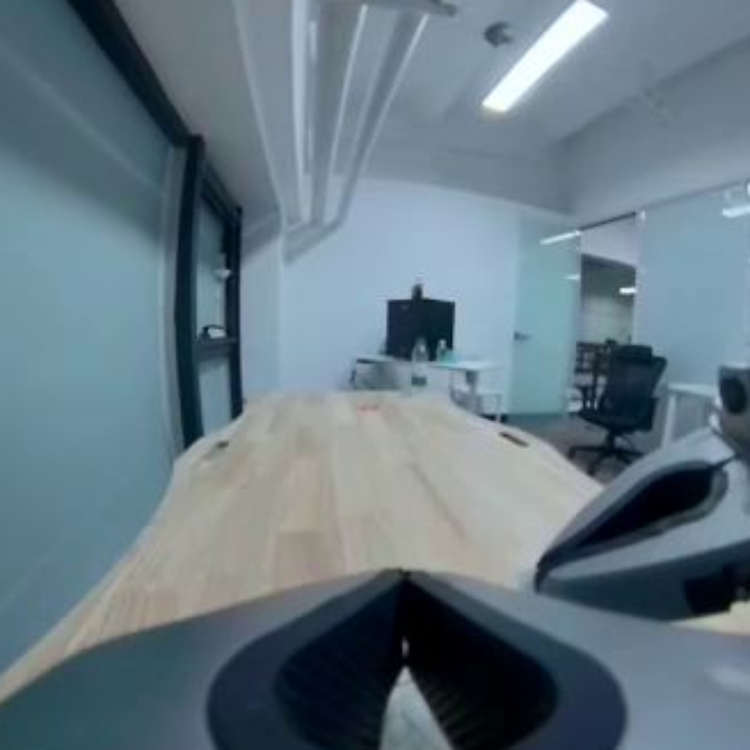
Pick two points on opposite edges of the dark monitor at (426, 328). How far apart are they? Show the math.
Actual size: about 52.5 cm
Endpoints: (387, 328), (453, 328)
Size in pixels = 453 - 387 = 66 px
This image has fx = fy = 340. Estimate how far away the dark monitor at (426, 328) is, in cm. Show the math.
Depth = focal length * actual size / size in pixels = 340 * 52.5 / 66 = 270.5 cm
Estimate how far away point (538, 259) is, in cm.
361.0
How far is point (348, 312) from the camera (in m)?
3.211
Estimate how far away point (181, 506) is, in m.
0.438
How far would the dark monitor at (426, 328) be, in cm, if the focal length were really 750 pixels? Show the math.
Depth = focal length * actual size / size in pixels = 750 * 52.5 / 66 = 596.6 cm
